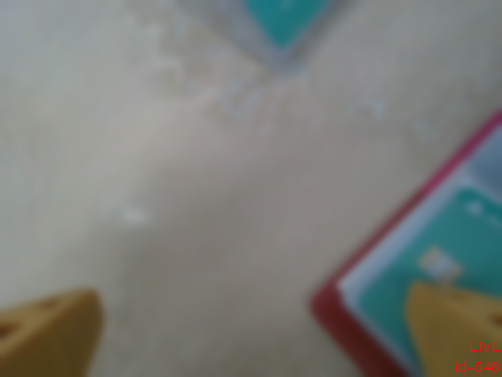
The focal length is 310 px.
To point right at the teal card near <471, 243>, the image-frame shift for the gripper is up.
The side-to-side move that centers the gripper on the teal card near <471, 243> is 6.8 cm right.
